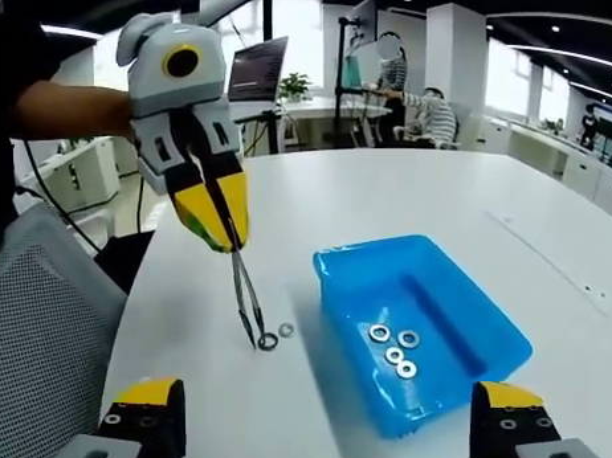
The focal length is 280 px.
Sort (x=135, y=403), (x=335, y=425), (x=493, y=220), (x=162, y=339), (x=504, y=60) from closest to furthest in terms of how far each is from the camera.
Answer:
1. (x=135, y=403)
2. (x=335, y=425)
3. (x=162, y=339)
4. (x=493, y=220)
5. (x=504, y=60)

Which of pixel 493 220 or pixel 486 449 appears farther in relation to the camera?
pixel 493 220

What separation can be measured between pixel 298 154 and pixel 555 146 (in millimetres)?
3037

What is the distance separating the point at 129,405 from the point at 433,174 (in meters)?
0.691

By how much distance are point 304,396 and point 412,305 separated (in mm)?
139

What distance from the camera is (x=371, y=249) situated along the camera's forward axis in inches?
10.29

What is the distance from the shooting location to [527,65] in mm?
3479

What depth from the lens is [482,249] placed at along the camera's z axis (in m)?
0.337

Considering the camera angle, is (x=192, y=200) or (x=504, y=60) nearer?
(x=192, y=200)

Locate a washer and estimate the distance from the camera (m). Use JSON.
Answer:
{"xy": [266, 340], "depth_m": 0.227}

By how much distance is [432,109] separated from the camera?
1983 mm

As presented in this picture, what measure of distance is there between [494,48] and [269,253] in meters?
5.568

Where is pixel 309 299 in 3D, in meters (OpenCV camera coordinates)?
(0.003, 0.070, 0.271)

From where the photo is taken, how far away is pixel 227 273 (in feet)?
1.024

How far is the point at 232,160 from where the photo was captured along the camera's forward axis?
18.6 centimetres

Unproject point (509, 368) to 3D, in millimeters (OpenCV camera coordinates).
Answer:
(130, 87, 128)

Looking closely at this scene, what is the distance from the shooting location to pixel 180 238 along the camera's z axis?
387 millimetres

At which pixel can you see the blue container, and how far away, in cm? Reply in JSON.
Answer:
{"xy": [462, 309], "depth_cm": 20.9}

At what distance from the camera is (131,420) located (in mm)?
64
